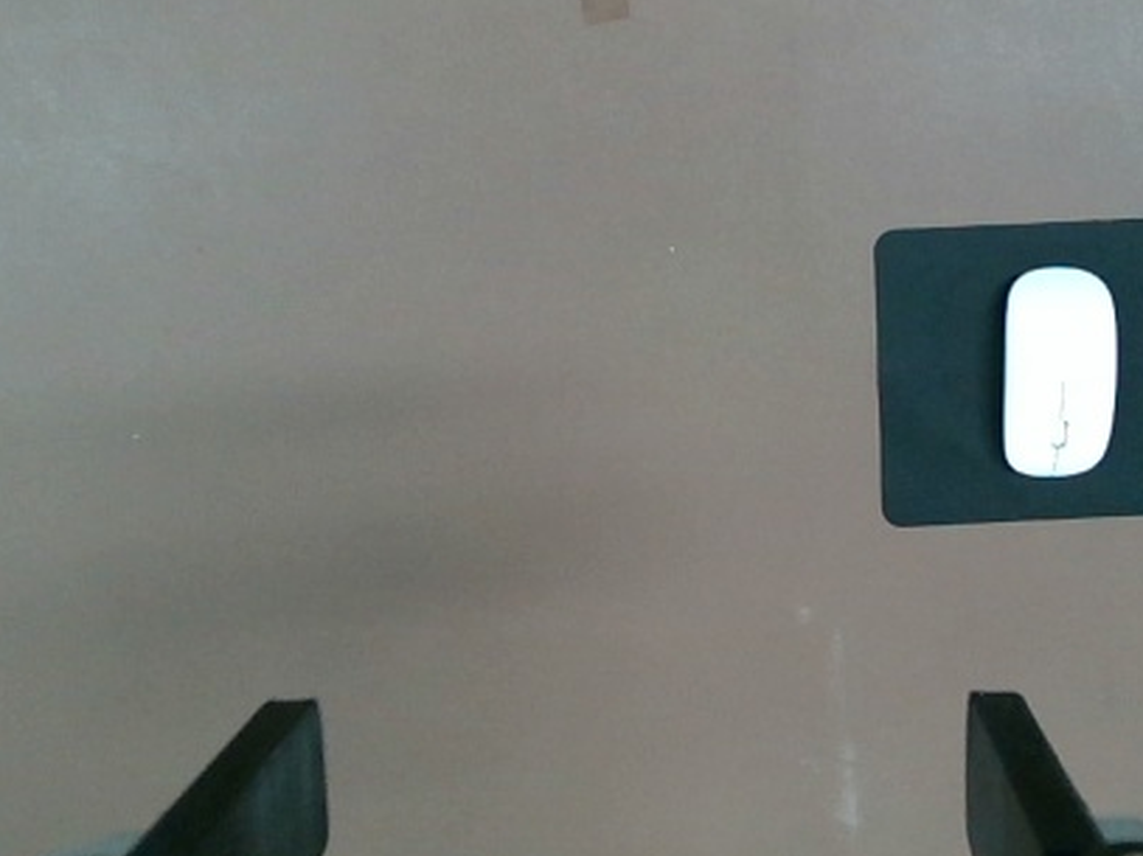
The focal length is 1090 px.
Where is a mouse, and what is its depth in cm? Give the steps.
Position in the image: (1057, 371)
Opposite edges: (1060, 268), (1060, 475)
Apparent size = 475 − 268 = 207 px
Actual size ≈ 11.1 cm
Distance from the camera = focal length × actual size / apparent size = 1090 × 11.1 / 207 = 58.4 cm
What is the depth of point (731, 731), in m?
0.610
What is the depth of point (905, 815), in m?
0.617
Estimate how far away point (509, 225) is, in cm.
57.4
